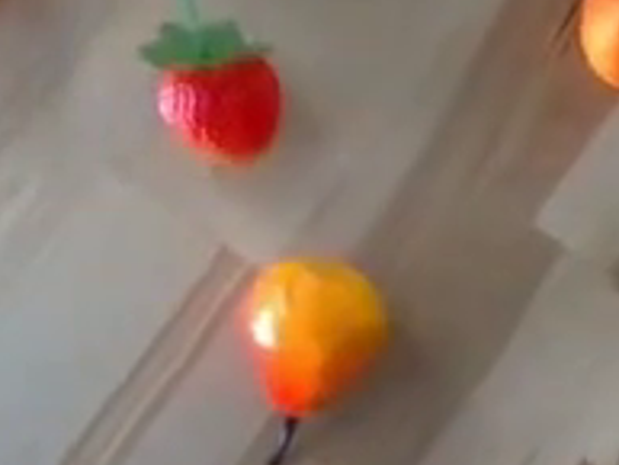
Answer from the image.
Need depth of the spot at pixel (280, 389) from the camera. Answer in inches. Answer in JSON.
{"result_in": 9.4}
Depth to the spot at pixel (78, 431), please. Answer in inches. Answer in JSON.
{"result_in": 10.2}
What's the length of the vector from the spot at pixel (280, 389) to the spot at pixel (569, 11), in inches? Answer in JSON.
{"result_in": 4.7}
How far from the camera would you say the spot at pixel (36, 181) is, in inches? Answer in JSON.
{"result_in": 10.5}
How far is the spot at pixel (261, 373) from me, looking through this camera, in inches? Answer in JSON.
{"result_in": 10.1}
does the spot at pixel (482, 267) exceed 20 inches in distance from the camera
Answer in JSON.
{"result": false}
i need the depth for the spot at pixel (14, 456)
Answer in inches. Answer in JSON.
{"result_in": 10.2}
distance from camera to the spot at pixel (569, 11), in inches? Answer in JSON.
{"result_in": 10.4}
